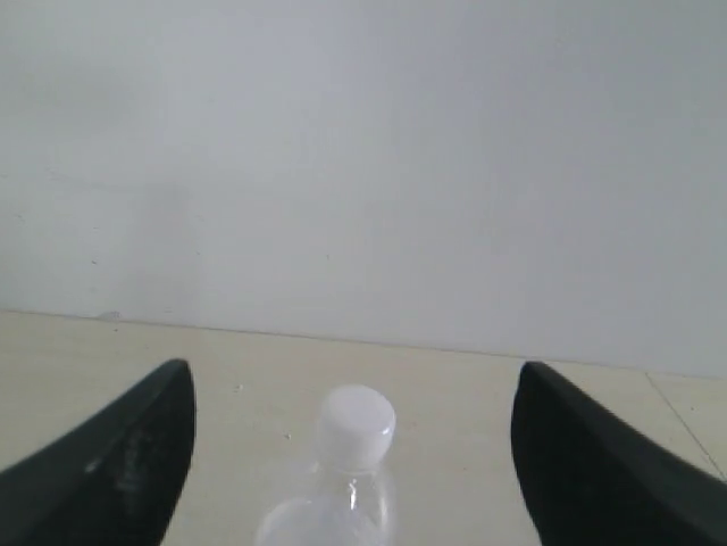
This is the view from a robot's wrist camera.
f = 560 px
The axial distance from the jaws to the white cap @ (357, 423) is 8.5cm.
